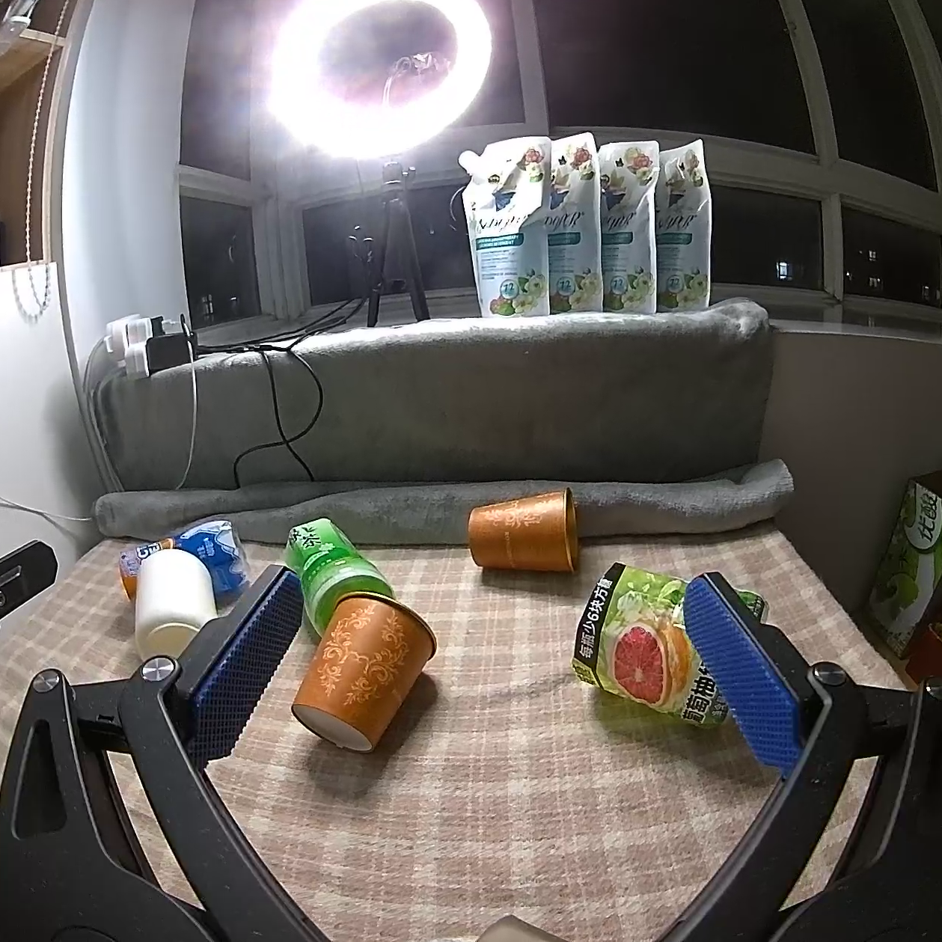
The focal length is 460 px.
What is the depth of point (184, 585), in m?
0.28
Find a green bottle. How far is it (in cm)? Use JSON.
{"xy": [331, 576], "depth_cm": 29.3}
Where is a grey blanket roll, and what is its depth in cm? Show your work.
Position in the image: (411, 505)
Opposite edges: (443, 483), (446, 545)
Span in the image = √((446 − 443)² + (545 − 483)²) = 62 px
Actual span ≈ 5.9 cm
Distance = focal length × actual span ÷ span in the image = 460 × 5.9 ÷ 62 = 43.8 cm
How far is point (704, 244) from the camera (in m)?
0.47
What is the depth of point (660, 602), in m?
0.22
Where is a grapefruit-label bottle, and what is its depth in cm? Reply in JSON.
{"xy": [645, 655], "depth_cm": 20.8}
